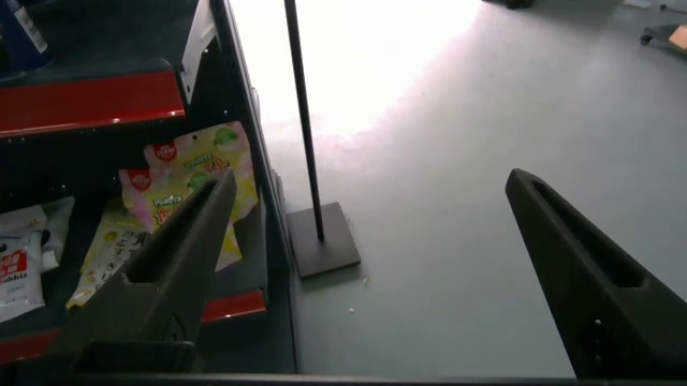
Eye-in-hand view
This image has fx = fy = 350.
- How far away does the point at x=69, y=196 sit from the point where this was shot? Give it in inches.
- Roughly 29.8 in from the viewpoint.
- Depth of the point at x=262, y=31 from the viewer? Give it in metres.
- 2.332 m or so.
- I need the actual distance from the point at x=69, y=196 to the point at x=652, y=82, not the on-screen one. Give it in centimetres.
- My estimate is 291.5 cm.
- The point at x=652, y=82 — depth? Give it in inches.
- Around 84.2 in.
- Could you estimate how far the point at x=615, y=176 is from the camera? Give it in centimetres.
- About 168.3 cm.
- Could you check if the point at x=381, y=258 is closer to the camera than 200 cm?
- yes
